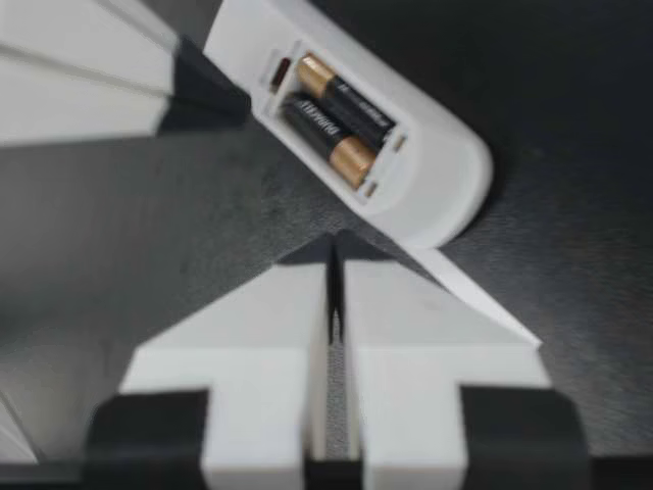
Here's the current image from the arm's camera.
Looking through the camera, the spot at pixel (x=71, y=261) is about forty-one centimetres away.
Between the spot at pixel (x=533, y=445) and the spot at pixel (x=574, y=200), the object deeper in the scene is the spot at pixel (x=574, y=200).
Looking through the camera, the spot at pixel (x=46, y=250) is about forty-three centimetres away.
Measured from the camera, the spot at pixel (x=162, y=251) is thirty-five centimetres away.
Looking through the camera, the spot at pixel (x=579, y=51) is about twenty-one centimetres away.
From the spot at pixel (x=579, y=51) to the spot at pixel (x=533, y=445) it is eighteen centimetres.
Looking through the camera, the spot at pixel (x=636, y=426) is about twenty-one centimetres away.
